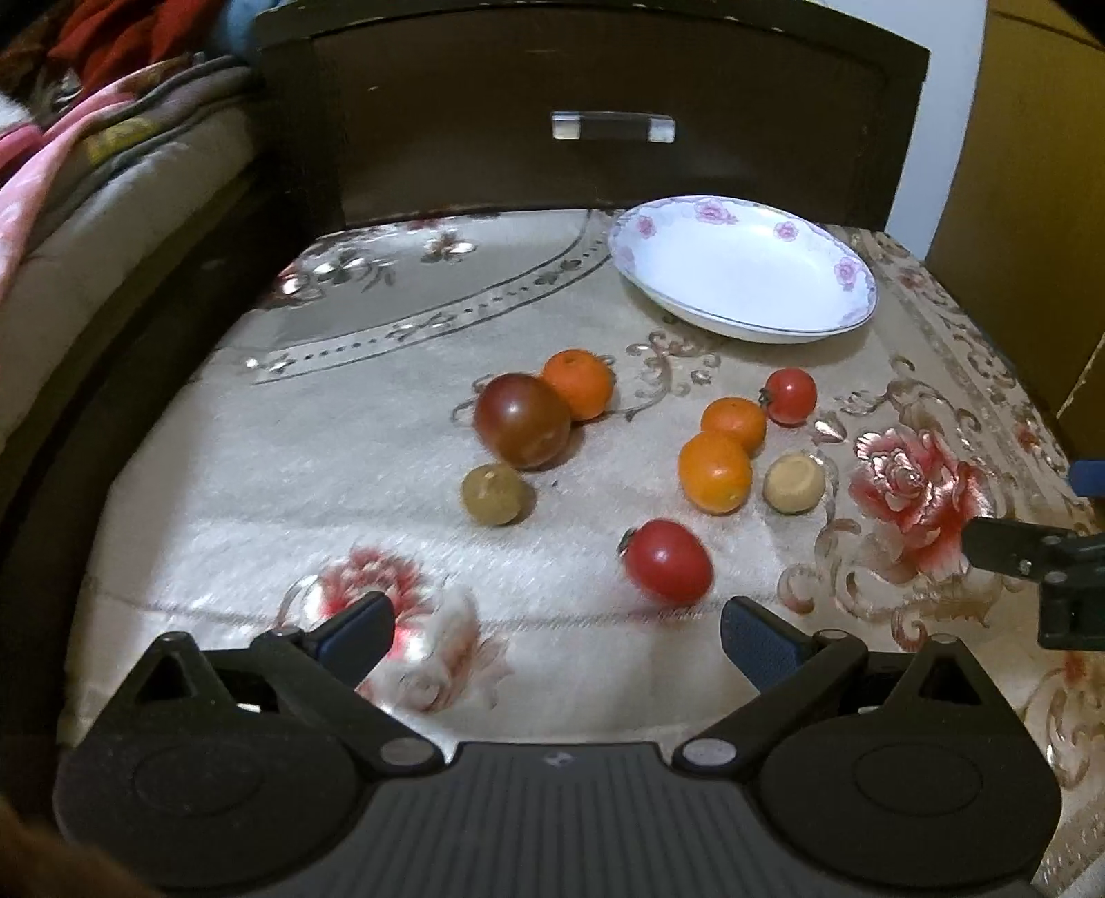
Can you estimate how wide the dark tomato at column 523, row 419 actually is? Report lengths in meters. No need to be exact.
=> I'd put it at 0.04 m.
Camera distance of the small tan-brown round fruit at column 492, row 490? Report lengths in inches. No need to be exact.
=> Looks like 8 in.
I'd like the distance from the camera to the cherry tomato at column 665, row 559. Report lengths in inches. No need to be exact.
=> I'd say 7 in.
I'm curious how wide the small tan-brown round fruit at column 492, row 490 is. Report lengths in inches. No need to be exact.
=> Best guess: 1 in.
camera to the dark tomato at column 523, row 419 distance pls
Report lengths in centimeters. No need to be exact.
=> 21 cm from the camera.
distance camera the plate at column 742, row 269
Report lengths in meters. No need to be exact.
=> It's about 0.32 m away.
